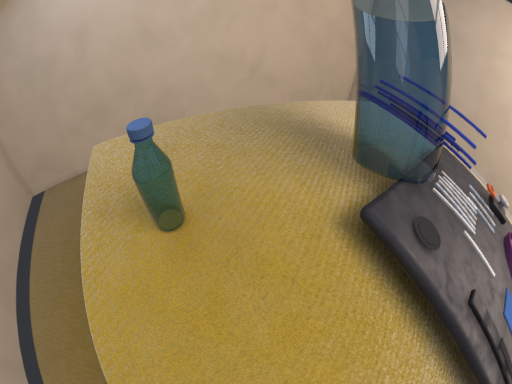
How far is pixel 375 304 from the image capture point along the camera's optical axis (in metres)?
0.181

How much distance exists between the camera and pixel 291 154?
367 mm

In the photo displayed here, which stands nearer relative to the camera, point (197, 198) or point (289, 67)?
point (197, 198)

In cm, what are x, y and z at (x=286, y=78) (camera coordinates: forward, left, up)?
(173.1, -30.9, 114.9)

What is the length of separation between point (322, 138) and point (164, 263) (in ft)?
1.330

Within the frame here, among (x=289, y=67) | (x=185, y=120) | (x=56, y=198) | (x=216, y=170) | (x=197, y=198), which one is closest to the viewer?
(x=197, y=198)

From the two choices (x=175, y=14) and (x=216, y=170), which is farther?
(x=175, y=14)

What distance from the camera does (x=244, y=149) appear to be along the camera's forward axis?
36.2cm

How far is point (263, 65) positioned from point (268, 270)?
1.798 meters

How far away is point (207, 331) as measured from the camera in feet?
0.509

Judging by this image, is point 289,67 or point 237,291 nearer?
point 237,291

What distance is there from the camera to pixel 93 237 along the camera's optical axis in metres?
0.201

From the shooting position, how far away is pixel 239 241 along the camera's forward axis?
0.232 meters

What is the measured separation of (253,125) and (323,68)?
203.8 cm

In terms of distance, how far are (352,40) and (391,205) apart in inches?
100.64

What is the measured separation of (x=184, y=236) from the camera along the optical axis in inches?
8.94

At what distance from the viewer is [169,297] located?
0.173 meters

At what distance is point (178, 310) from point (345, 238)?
0.228 meters

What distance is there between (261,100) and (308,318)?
192.5 centimetres

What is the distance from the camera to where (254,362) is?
0.451 ft

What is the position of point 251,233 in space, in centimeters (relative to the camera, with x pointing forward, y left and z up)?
(24.1, 0.6, -5.2)

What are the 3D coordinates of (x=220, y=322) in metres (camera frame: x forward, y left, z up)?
(0.164, 0.036, -0.131)

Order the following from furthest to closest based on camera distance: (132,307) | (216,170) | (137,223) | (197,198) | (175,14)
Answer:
(175,14) > (216,170) > (197,198) > (137,223) > (132,307)
